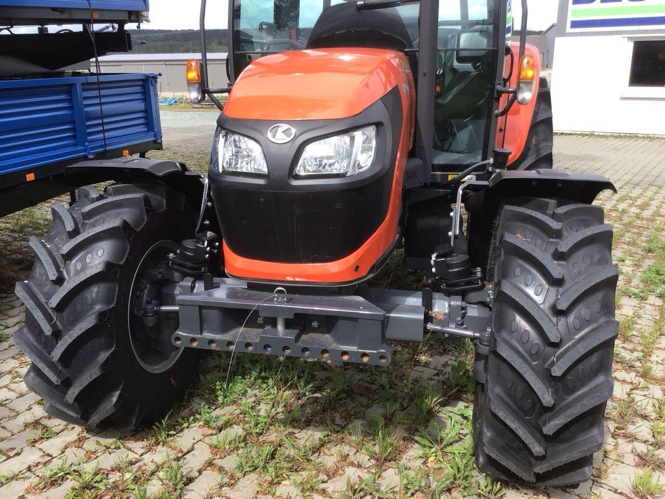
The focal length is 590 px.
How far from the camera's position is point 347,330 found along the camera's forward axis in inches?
90.7

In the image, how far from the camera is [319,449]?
278cm

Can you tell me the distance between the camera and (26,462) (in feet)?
8.93

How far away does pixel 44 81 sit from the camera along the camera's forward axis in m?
4.30

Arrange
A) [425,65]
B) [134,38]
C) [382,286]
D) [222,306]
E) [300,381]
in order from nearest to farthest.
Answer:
[222,306]
[425,65]
[300,381]
[382,286]
[134,38]

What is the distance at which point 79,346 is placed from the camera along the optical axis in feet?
8.38

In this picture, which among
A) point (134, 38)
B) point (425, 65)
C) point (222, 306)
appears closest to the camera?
point (222, 306)

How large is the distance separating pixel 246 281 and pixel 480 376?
1071 millimetres

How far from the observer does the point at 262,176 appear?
2.31m

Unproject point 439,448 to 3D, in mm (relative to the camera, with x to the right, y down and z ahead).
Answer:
(496, 921, 2750)

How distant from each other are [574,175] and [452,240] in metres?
0.62

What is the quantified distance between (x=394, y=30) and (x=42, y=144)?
276cm

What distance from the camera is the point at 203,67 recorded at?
3.09 m

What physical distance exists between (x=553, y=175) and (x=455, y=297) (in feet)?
2.34

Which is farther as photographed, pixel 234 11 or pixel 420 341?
pixel 234 11

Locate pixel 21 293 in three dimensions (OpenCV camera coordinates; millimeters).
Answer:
(-1369, 196, 2617)

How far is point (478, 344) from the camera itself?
2518mm

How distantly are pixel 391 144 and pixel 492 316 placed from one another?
0.83m

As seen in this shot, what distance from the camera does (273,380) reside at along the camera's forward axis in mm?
3307

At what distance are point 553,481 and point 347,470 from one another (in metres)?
0.86

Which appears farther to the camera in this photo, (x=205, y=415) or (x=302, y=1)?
(x=302, y=1)

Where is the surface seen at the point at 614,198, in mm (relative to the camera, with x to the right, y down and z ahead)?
(3610, -648, 7602)

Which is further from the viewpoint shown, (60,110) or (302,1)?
(60,110)
